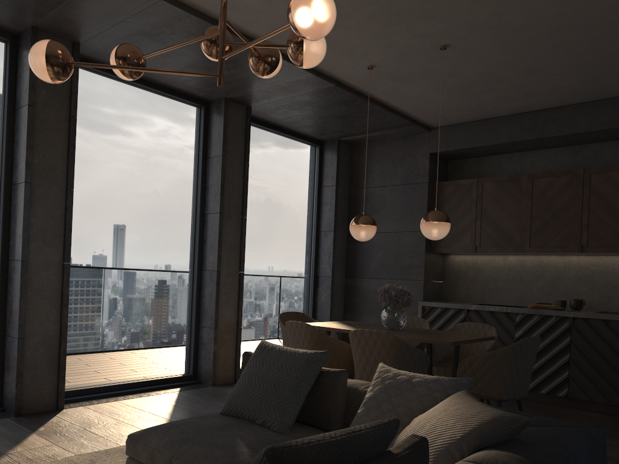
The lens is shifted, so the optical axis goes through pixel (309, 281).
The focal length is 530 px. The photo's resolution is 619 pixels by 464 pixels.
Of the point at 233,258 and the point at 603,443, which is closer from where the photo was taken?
the point at 603,443

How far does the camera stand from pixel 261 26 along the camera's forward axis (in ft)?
13.3

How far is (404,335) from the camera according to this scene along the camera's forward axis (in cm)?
399

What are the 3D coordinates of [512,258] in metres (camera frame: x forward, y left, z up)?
(6.26, -2.39, 0.27)

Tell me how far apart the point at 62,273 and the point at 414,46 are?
339cm

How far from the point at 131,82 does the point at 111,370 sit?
107 inches

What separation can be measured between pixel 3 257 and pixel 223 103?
2609mm

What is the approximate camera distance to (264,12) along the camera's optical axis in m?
3.84

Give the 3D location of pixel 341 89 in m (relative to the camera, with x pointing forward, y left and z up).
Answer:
(5.17, -0.31, 1.85)

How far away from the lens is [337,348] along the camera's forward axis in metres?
3.99

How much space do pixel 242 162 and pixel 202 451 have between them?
3948 millimetres

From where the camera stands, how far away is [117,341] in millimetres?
5048

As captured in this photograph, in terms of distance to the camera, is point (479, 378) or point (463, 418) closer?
point (463, 418)

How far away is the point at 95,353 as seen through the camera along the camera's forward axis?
4.88 metres

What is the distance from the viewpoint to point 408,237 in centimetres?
663

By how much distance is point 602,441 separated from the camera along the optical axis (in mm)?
2217

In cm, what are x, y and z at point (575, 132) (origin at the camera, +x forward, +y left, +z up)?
(540, -269, 150)

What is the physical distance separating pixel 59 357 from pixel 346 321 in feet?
8.25

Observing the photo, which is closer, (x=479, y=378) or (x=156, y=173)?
(x=479, y=378)

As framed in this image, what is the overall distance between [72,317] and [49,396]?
0.73m

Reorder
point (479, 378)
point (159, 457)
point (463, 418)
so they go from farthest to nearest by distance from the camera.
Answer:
point (479, 378) → point (159, 457) → point (463, 418)

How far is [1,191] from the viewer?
167 inches

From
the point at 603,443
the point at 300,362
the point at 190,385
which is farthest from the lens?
the point at 190,385
